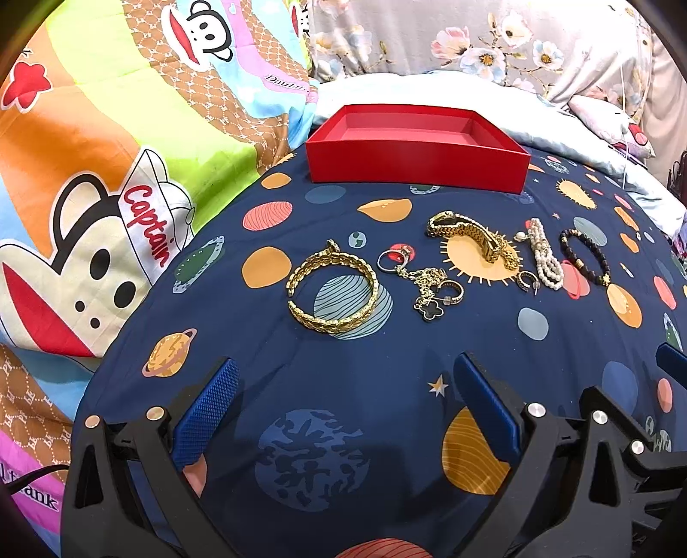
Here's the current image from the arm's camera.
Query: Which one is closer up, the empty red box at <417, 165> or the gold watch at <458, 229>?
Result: the gold watch
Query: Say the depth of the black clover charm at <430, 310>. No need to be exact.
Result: 15 cm
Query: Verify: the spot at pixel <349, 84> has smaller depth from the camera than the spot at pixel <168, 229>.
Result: no
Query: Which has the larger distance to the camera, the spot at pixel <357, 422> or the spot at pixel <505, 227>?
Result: the spot at pixel <505, 227>
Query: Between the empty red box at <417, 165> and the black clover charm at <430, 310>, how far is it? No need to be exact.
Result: 16 cm
